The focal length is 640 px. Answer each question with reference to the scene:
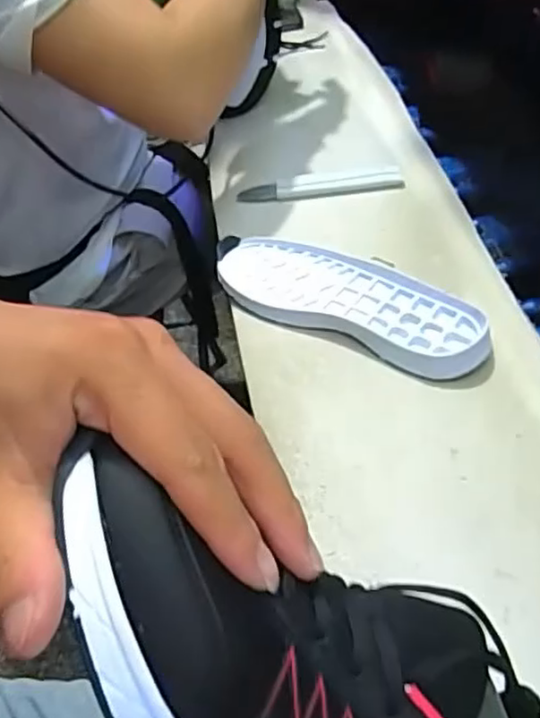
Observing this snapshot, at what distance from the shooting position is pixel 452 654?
0.783 feet

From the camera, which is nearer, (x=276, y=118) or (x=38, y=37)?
(x=38, y=37)

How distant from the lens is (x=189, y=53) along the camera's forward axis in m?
0.521

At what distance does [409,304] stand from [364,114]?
34.0 centimetres

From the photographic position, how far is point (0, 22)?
496 mm

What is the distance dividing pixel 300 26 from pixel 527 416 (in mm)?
727

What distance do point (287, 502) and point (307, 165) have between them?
537 mm

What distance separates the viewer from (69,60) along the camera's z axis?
519mm

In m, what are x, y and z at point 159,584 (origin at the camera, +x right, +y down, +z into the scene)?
(-0.035, 0.072, 0.208)

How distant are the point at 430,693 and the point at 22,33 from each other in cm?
52.6

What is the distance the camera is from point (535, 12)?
1075 mm

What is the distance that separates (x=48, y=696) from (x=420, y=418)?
0.339 metres

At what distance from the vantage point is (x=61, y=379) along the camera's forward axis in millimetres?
207

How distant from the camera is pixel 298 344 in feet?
1.723

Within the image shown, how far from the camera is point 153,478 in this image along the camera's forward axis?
21.0 cm

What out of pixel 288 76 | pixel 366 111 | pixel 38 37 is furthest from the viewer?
pixel 288 76

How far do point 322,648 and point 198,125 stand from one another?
0.458 meters

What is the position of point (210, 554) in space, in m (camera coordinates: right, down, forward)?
(-0.019, 0.064, 0.213)

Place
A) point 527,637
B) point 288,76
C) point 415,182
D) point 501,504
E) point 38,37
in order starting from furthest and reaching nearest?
1. point 288,76
2. point 415,182
3. point 38,37
4. point 501,504
5. point 527,637

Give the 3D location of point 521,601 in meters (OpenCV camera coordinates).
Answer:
(0.146, 0.141, 0.377)

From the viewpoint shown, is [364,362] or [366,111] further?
[366,111]

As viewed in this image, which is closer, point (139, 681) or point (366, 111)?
point (139, 681)

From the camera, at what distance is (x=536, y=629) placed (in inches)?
14.40
